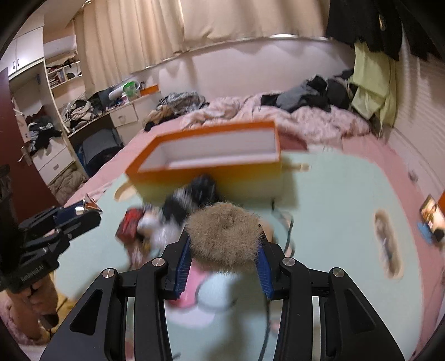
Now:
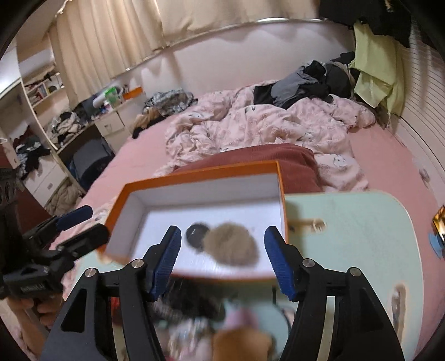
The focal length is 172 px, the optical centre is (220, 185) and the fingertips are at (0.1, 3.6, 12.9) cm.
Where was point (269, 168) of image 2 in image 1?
[267, 127]
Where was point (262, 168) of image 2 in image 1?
[261, 126]
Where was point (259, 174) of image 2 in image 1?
[259, 130]
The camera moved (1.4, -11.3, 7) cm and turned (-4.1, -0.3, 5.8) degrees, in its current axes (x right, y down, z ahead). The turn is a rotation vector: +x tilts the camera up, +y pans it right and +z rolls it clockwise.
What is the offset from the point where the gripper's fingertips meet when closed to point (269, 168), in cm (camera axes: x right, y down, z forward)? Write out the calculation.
Same point in image 1: (267, 127)
Lens distortion: too large to triangulate
Depth ≈ 19.4 cm
Right of the camera = (x − centre x) × depth / focal length = (269 − 220) × 19.4 / 172 = 5.5 cm
Down from the camera = (y − centre y) × depth / focal length = (168 − 185) × 19.4 / 172 = -1.9 cm
Offset = (right, down, depth) − fingertips = (5.5, -1.9, 19.4) − (0.1, 3.6, 12.9) = (5.4, -5.5, 6.5) cm
Between the fingers? no
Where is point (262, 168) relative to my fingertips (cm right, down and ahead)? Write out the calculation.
Same point in image 1: (261, 126)
Lens distortion: too large to triangulate
Depth ≈ 19.6 cm
Right of the camera = (x − centre x) × depth / focal length = (262 − 220) × 19.6 / 172 = 4.8 cm
Down from the camera = (y − centre y) × depth / focal length = (168 − 185) × 19.6 / 172 = -1.9 cm
Offset = (right, down, depth) − fingertips = (4.8, -1.9, 19.6) − (0.1, 3.6, 12.9) = (4.7, -5.5, 6.7) cm
Between the fingers? no
